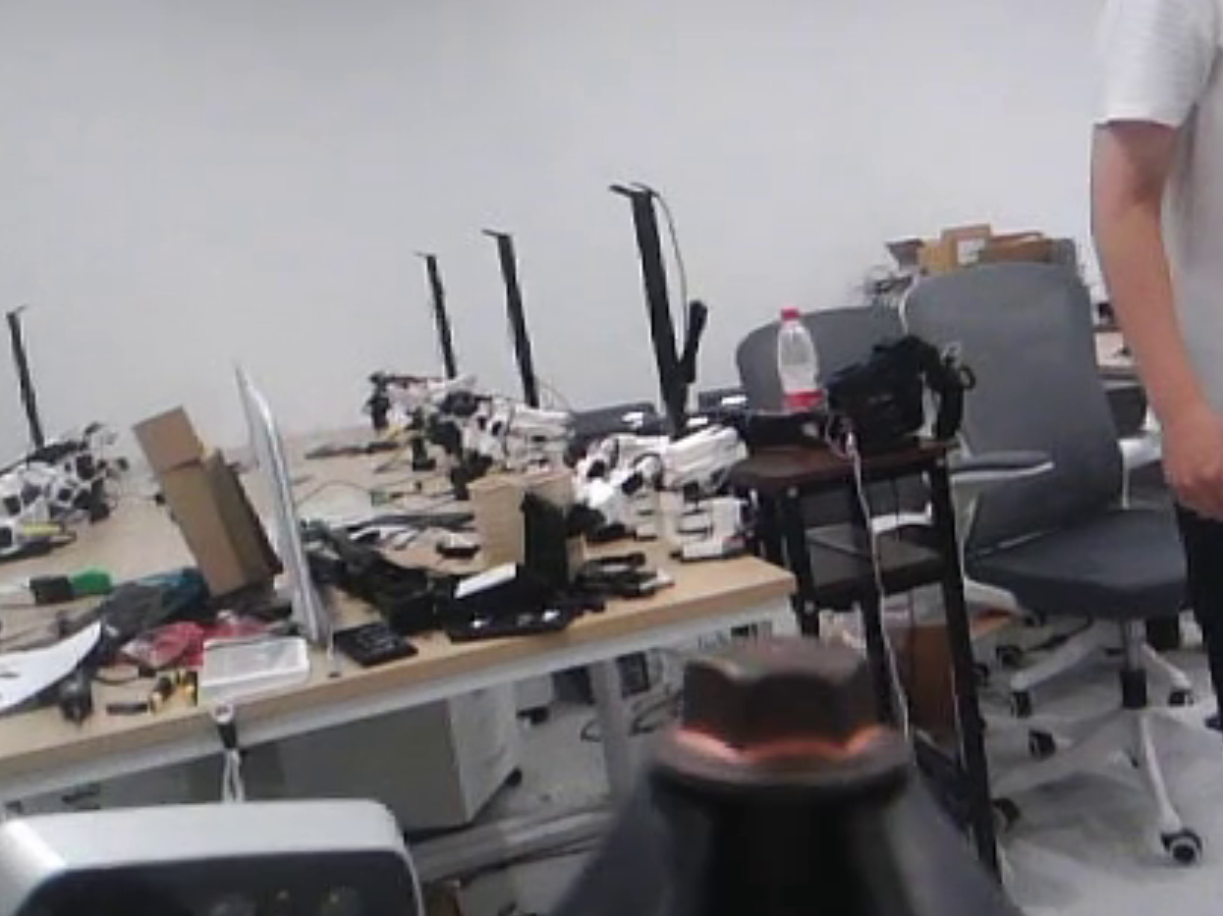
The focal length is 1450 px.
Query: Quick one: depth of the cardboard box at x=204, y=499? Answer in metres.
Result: Estimated at 2.152 metres.
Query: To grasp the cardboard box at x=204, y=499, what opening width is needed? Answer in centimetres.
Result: I'd put it at 10.9 centimetres.
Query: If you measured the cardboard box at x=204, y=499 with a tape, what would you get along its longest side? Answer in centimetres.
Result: Somewhere around 19.5 centimetres.
